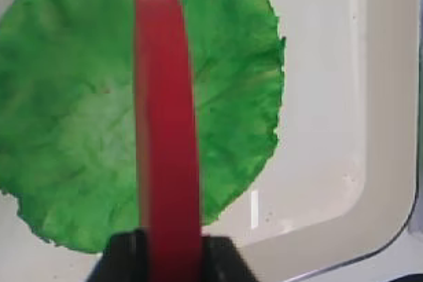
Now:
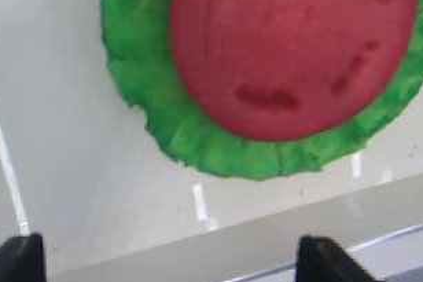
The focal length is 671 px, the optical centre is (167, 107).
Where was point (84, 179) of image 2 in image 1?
out of view
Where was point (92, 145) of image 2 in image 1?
out of view
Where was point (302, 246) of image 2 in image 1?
on the gripper
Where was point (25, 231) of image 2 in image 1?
out of view
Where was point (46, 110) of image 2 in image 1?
out of view
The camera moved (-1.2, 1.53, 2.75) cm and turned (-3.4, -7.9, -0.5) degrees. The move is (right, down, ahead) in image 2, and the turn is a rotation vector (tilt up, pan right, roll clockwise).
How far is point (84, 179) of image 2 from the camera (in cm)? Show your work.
In image 1: out of view, so can't triangulate
Depth by eye: about 24.1 cm
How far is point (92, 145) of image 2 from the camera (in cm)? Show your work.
In image 1: out of view, so can't triangulate
Depth by eye: about 23.8 cm
